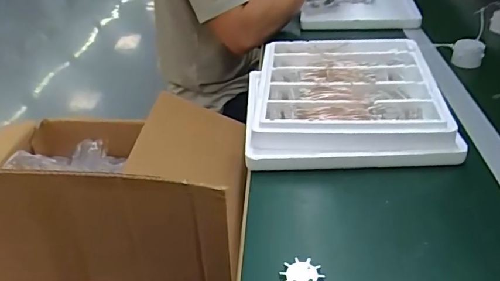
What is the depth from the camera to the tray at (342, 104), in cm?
65.3
